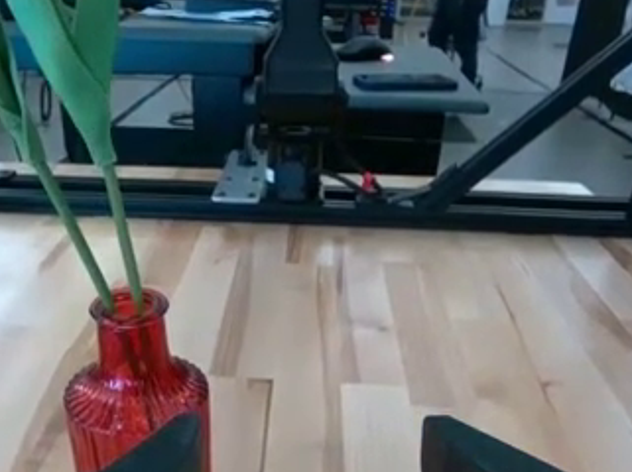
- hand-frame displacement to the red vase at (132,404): Left by 2.3 inches, then down by 2.3 inches, then forward by 5.1 inches
